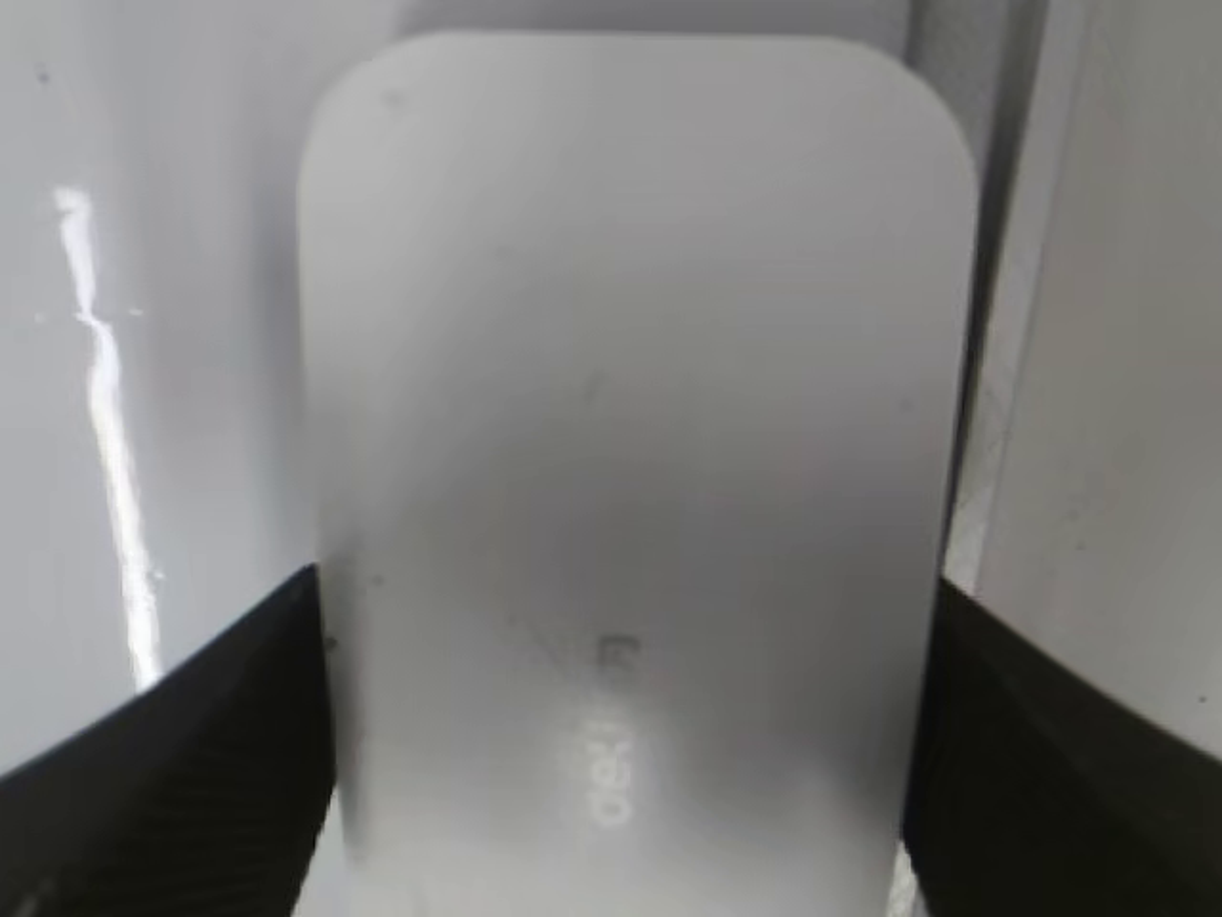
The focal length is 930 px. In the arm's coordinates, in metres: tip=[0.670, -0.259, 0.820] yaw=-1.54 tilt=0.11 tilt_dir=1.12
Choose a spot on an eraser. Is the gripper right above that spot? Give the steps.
Eraser: pixel (642, 440)
Spot straight below the gripper: (606, 620)
Error right in the image ≈ 0.004 m
Error up in the image ≈ 0.033 m
Image right, in the arm's axes = (cos(yaw), sin(yaw)) = (cos(-1.54), sin(-1.54)) = (0.031, -1.000)
Image up, in the arm's axes = (-sin(yaw), cos(yaw)) = (1.000, 0.031)
Move = error right × image right + error up × image up = 0.004 × (0.031, -1.000) + 0.033 × (1.000, 0.031) = (0.033, -0.003) m
New position = tip + move = (0.670, -0.259) + (0.033, -0.003) = (0.703, -0.262) m
Length of the move = √(0.033² + (-0.003)²) = 0.033 m
Lined up (within 0.02 m)? 0.033 ≥ 0.02, so no
